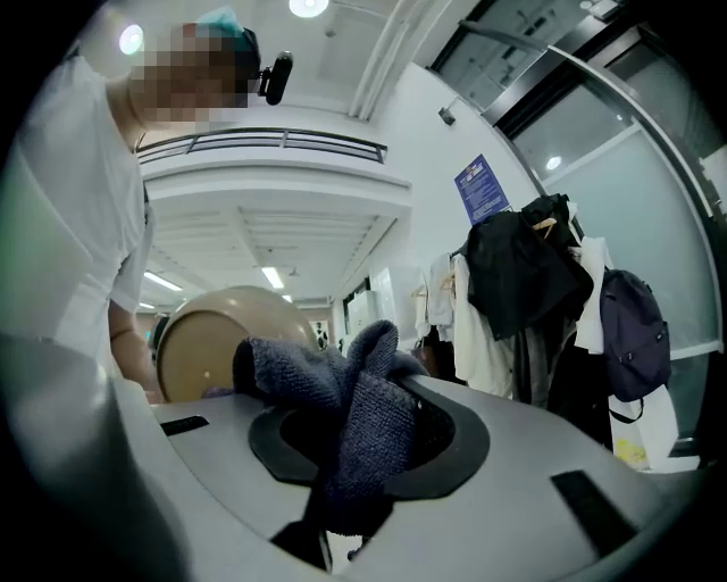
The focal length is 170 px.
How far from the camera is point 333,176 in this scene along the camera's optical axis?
1483 millimetres

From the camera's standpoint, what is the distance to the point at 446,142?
44.00 inches

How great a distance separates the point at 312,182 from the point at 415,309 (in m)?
1.491

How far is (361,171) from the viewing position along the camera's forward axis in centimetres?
153.3

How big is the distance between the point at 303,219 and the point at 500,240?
88.46 inches

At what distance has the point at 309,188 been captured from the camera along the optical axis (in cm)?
137.7

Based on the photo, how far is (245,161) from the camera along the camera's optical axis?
115.9cm

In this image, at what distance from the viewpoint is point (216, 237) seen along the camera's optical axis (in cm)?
197.5

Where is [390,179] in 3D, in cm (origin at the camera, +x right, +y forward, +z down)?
(19.9, 165.3, -119.2)

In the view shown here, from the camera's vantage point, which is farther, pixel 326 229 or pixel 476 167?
pixel 326 229

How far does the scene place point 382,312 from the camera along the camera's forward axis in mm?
1694

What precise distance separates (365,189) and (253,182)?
105.4 centimetres

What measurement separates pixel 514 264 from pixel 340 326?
464.8cm

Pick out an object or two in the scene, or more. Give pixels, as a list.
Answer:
- bowl (208,335)
- cloth (353,399)

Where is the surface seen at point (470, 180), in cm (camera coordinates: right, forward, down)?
(69.2, 98.1, -76.7)

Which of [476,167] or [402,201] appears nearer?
[476,167]

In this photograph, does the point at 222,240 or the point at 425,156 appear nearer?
the point at 425,156

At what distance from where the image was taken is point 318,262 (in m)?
3.389
